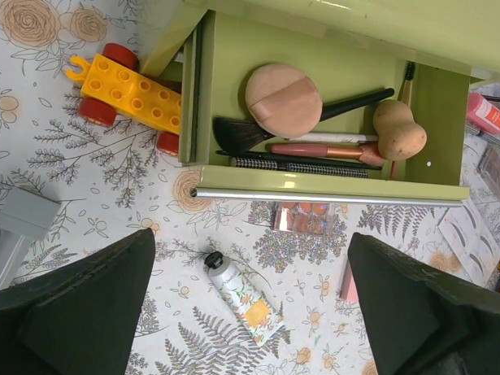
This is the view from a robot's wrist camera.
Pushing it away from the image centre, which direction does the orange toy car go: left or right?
Left.

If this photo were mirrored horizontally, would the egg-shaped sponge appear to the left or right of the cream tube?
Left.

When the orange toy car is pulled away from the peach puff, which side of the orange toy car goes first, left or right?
Left.

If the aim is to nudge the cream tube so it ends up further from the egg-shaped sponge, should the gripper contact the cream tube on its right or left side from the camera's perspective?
Right.

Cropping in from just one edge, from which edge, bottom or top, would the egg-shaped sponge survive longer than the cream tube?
Bottom.

